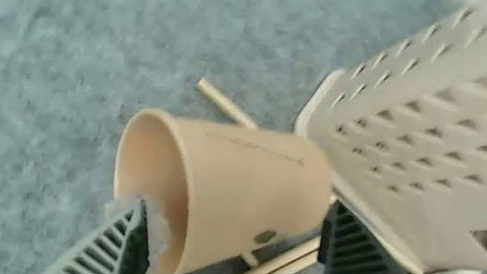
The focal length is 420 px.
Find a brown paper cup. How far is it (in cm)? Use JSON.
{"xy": [234, 189], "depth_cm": 15.7}
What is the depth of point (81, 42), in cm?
21.5
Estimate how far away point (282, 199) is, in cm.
17.6
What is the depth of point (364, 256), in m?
0.104
